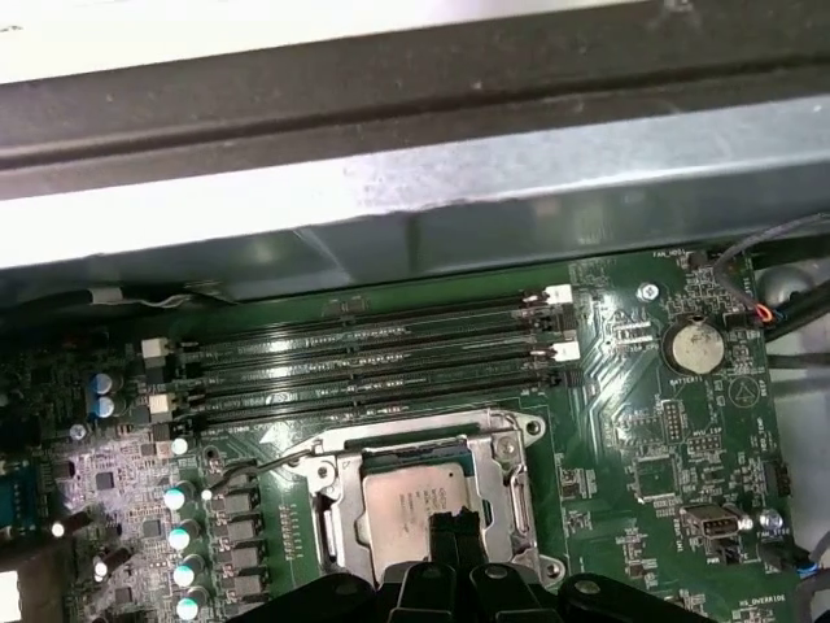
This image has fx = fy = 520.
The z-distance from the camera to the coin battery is 20 cm.
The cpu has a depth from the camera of 19 cm.
